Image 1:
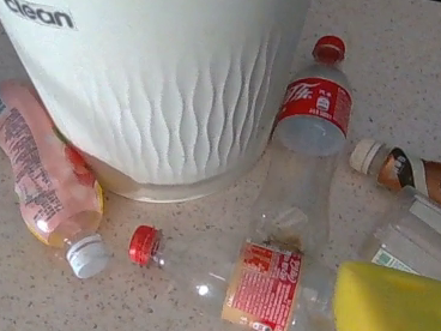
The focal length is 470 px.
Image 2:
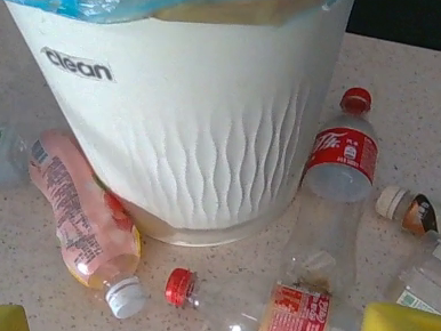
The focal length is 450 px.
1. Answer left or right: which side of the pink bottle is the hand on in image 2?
right
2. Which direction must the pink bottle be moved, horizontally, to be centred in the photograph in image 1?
right
